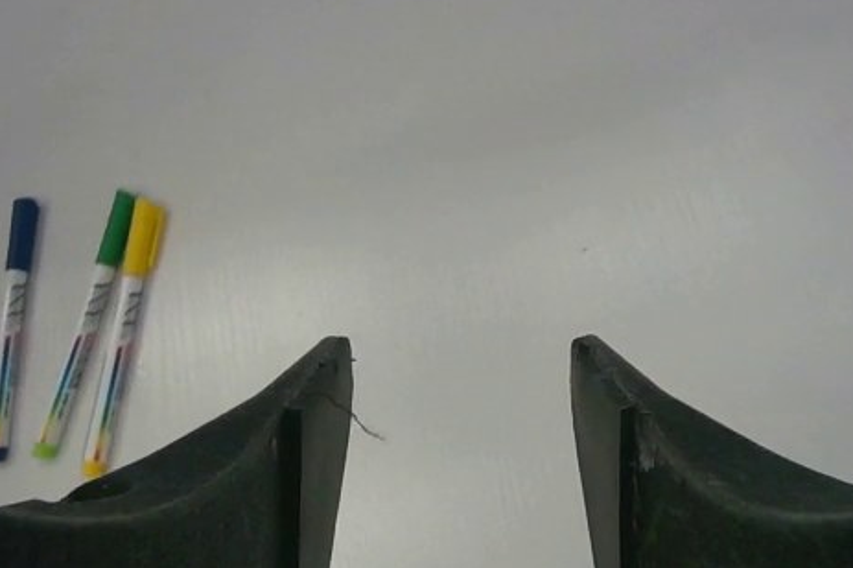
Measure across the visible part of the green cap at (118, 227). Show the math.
True span ≈ 3.9 cm
Edge pixels: (107, 264), (129, 194)
Span in pixels = √((129 - 107)² + (264 - 194)²) = 73 px
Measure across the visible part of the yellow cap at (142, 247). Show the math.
True span ≈ 4.0 cm
Edge pixels: (137, 275), (152, 201)
Span in pixels = √((152 - 137)² + (275 - 201)²) = 76 px
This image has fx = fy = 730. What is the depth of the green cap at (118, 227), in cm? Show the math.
Distance = focal length · true span / span in pixels = 730 · 3.9 / 73 = 39.0 cm
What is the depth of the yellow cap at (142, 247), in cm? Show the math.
Distance = focal length · true span / span in pixels = 730 · 4.0 / 76 = 38.4 cm
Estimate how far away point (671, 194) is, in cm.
32.5
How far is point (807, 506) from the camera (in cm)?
6.3
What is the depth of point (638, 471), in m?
0.090
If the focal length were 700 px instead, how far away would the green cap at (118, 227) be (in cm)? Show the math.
Distance = focal length · true span / span in pixels = 700 · 3.9 / 73 = 37.4 cm
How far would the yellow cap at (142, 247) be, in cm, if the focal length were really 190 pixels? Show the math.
Distance = focal length · true span / span in pixels = 190 · 4.0 / 76 = 10.0 cm
